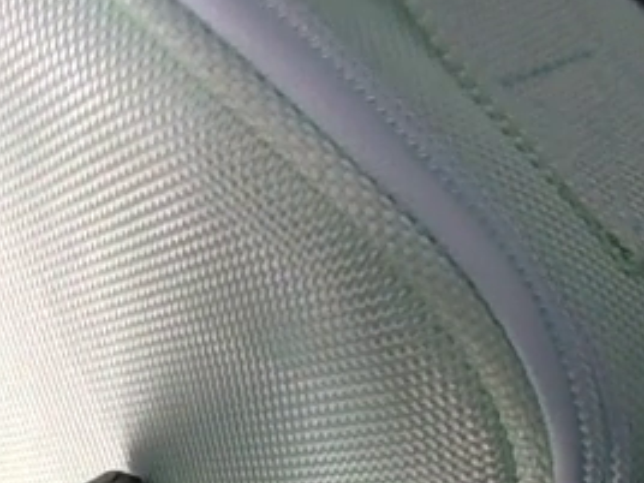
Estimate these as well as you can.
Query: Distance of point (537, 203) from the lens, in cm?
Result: 10.5 cm.
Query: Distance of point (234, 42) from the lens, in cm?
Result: 10.6 cm.
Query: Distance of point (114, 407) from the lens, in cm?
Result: 14.2 cm.
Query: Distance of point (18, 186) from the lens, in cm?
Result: 13.8 cm.
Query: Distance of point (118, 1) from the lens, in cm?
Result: 11.3 cm.
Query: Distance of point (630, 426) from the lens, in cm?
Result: 9.9 cm.
